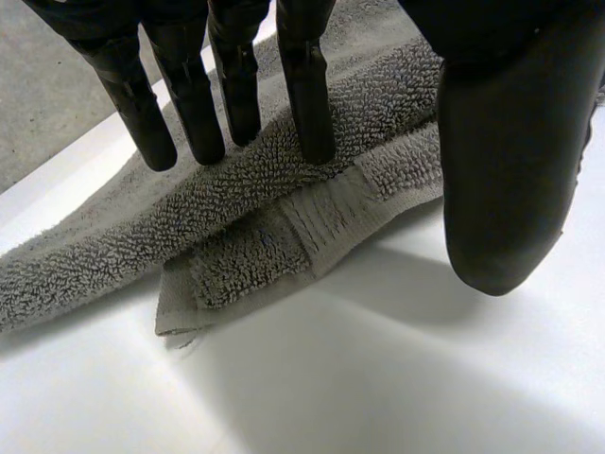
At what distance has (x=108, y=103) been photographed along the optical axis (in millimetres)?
548

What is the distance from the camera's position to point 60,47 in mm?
495

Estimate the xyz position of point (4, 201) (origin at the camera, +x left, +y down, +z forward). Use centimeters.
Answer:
(36.5, -3.4, 44.9)

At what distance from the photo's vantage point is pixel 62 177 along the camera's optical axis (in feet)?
1.398

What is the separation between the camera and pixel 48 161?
1.656ft

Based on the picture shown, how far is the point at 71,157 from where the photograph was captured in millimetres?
477

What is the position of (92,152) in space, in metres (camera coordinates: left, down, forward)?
(0.263, -0.096, 0.459)

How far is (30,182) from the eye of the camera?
0.466 metres

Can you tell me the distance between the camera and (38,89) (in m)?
0.488

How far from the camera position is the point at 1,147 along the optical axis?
477 millimetres

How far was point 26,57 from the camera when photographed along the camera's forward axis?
0.473m
